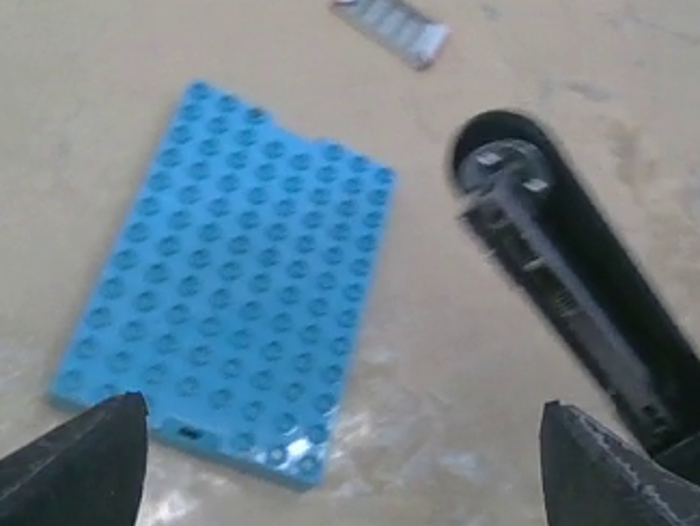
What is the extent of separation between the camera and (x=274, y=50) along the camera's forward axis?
0.519m

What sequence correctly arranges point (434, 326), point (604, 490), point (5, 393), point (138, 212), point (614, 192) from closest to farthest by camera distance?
point (604, 490)
point (5, 393)
point (138, 212)
point (434, 326)
point (614, 192)

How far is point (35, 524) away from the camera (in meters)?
0.101

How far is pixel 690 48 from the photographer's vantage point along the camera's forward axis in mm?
699

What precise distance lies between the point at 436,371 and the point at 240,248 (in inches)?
5.02

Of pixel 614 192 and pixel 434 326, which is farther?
pixel 614 192

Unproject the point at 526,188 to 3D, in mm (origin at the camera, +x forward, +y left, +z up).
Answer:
(255, -54, 23)

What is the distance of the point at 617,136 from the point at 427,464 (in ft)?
1.009

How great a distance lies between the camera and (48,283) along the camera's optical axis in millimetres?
400

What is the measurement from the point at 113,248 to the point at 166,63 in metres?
0.136

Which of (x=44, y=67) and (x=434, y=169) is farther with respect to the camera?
(x=434, y=169)

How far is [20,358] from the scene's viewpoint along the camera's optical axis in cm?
38.0

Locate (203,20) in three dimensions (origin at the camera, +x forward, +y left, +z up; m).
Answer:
(0.507, 0.087, 0.144)

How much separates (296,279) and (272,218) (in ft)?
0.117

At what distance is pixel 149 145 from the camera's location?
1.491ft

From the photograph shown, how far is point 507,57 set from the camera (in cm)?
60.0

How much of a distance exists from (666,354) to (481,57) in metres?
0.356

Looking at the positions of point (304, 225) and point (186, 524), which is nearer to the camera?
point (186, 524)

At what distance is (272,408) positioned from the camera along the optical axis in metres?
0.394

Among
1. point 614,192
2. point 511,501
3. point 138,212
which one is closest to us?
point 138,212

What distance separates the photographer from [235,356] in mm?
398

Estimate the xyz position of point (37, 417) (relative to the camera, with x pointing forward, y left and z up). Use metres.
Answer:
(0.371, 0.136, -0.067)
